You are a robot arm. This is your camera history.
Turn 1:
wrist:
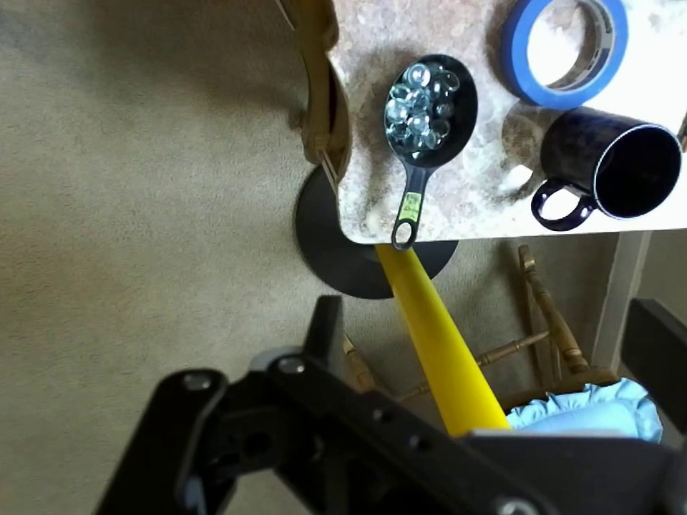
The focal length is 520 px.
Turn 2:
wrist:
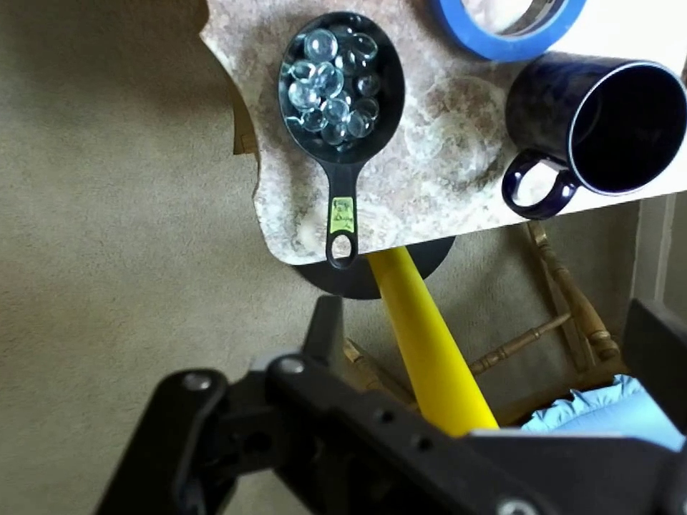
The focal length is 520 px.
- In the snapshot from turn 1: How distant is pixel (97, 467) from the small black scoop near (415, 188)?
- approx. 1.193 m
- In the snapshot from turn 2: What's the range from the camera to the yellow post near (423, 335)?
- approx. 0.595 m
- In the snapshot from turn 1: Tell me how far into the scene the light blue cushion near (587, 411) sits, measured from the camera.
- approx. 0.788 m
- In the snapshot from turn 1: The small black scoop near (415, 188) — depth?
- approx. 0.458 m
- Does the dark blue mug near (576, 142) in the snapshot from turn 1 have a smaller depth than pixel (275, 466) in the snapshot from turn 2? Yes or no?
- no
